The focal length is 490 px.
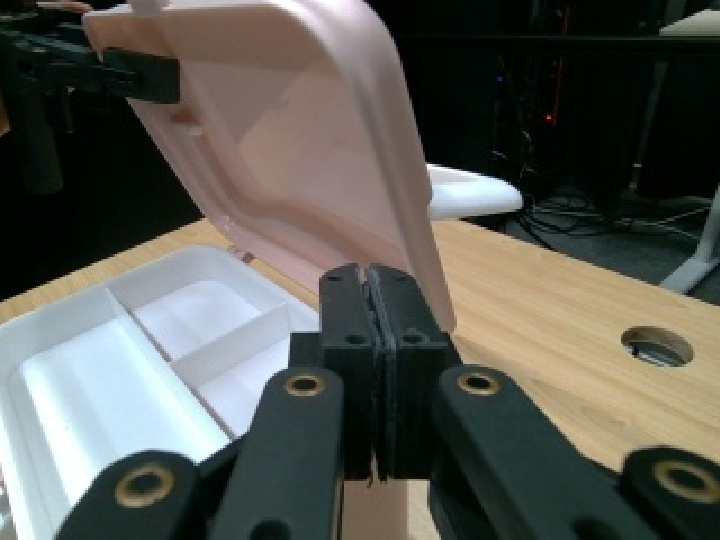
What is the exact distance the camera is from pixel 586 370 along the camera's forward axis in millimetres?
395

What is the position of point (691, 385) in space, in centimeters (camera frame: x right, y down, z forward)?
(24.2, 8.5, 37.5)

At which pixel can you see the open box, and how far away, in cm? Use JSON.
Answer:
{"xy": [16, 338], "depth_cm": 27.7}

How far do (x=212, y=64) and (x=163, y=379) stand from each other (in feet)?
0.530

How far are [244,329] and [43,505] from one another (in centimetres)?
12.1

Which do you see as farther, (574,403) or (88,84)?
(574,403)

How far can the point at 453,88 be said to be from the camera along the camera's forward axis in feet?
5.450

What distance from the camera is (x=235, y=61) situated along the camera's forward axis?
20.2cm

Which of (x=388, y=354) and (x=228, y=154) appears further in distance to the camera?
(x=228, y=154)

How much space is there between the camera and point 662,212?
1.887m

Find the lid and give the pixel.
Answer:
(298, 124)

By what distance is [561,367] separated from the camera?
398 millimetres

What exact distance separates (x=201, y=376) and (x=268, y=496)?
8.87 inches

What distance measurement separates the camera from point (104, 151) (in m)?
0.982

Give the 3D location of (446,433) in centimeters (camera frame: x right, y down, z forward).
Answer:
(1.1, 2.2, 6.6)

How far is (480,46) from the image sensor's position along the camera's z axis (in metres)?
1.442

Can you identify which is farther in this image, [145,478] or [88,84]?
[88,84]

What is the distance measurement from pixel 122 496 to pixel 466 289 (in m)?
0.466

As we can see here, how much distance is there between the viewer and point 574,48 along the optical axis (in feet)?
3.909
